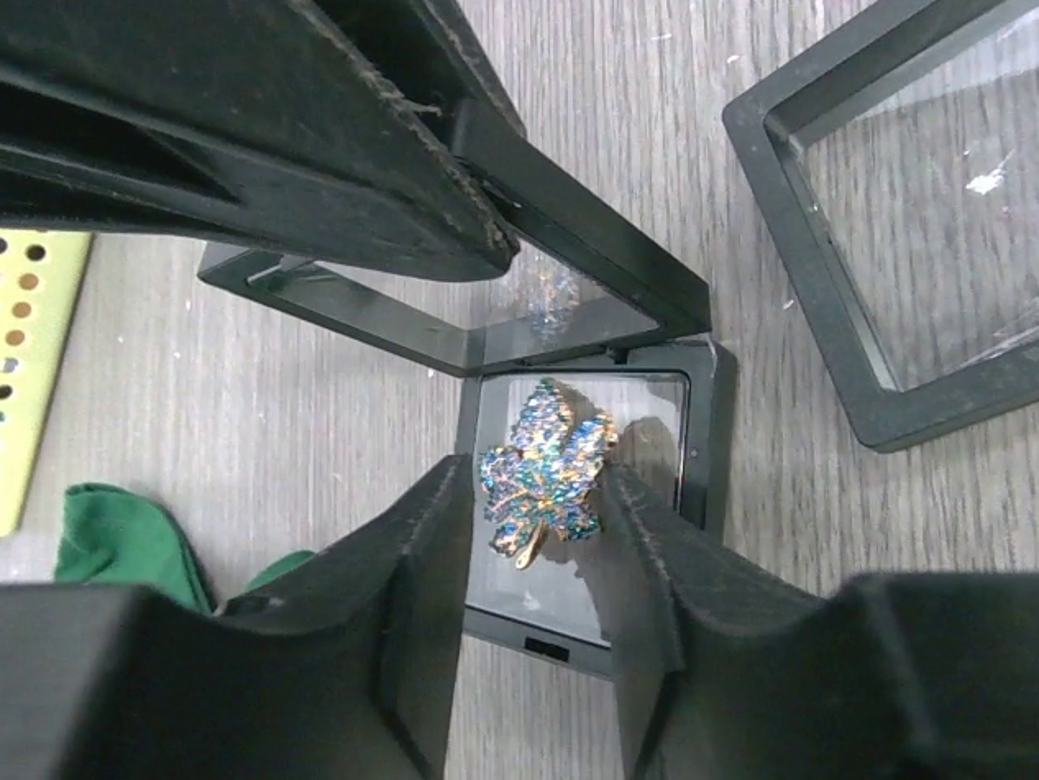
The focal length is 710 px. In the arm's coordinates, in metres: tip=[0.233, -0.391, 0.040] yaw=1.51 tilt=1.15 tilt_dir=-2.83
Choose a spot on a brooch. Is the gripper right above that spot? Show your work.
Brooch: pixel (547, 468)
Where the gripper would land: (537, 474)
Gap right in the picture ≈ 0.002 m
Gap up in the picture ≈ 0.001 m
Picture right, in the arm's axes = (cos(yaw), sin(yaw)) = (cos(1.51), sin(1.51)) = (0.061, 0.998)
Picture up, in the arm's axes = (-sin(yaw), cos(yaw)) = (-0.998, 0.061)
Move = gap right × picture right + gap up × picture up = 0.002 × (0.061, 0.998) + 0.001 × (-0.998, 0.061) = (-0.001, 0.002) m
Goal = tip + move = (0.233, -0.391) + (-0.001, 0.002) = (0.232, -0.389) m
Distance to move = √((-0.001)² + 0.002²) = 0.002 m
Lined up (within 0.02 m)? 0.002 < 0.02, so yes
